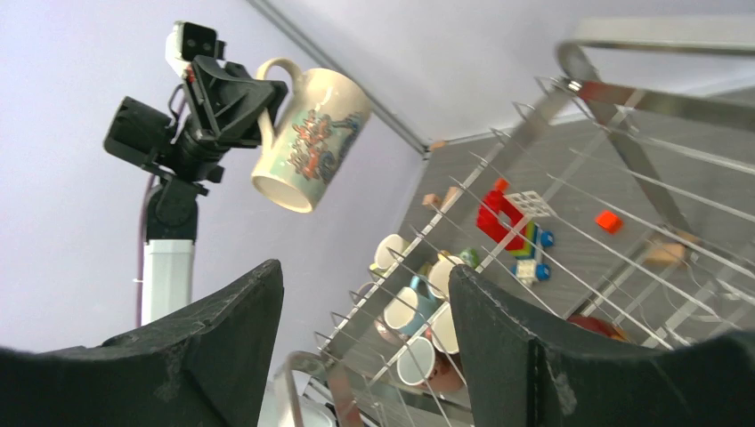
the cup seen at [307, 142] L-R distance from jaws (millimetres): left 61
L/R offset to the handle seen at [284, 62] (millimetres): left 87
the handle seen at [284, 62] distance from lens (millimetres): 392
